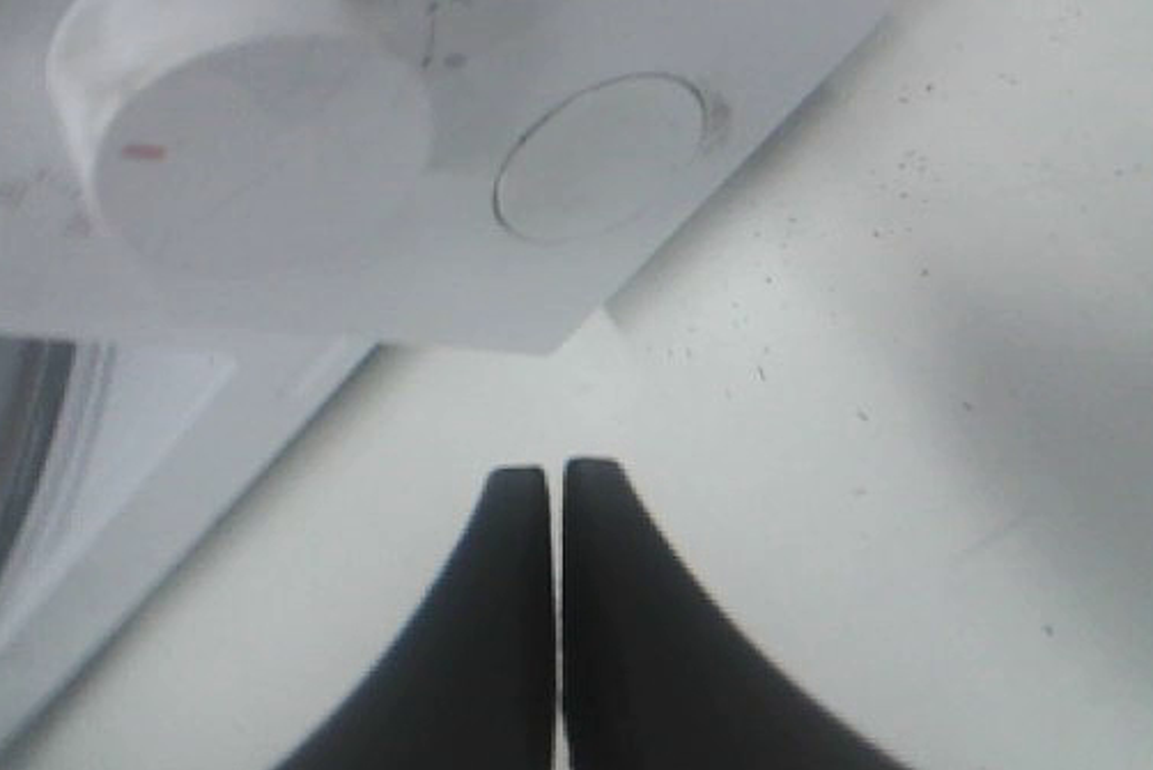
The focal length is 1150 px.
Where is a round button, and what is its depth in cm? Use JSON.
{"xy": [598, 157], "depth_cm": 15.7}
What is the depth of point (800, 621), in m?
0.18
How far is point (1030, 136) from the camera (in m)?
0.17
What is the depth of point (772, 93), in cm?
16.3
